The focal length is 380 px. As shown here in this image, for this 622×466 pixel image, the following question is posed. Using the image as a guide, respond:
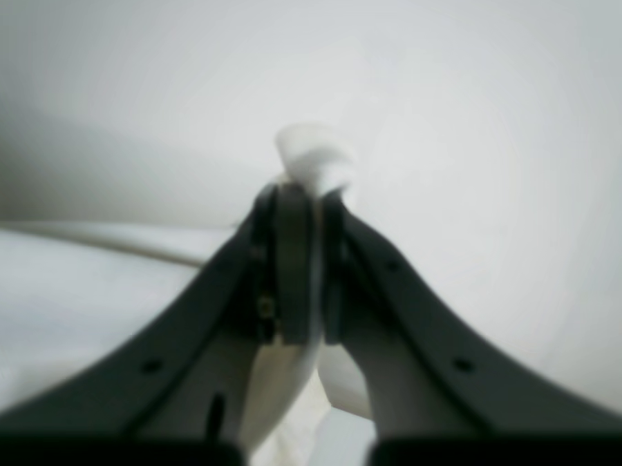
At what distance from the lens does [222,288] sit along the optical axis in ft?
0.255

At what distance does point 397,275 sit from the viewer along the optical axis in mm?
82

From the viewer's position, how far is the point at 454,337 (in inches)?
2.55

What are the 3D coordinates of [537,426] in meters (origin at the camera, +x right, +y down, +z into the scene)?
(0.028, 0.024, 0.047)

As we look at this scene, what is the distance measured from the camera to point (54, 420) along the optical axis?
0.047 m

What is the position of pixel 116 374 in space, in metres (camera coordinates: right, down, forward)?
(-0.029, 0.021, 0.055)

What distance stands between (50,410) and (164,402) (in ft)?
0.046

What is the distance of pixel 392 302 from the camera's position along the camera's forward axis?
0.073 meters

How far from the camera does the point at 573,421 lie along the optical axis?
0.049m

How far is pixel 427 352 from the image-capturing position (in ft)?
0.199

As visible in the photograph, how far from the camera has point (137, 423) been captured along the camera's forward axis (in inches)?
1.85

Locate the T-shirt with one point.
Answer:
(4, 313)
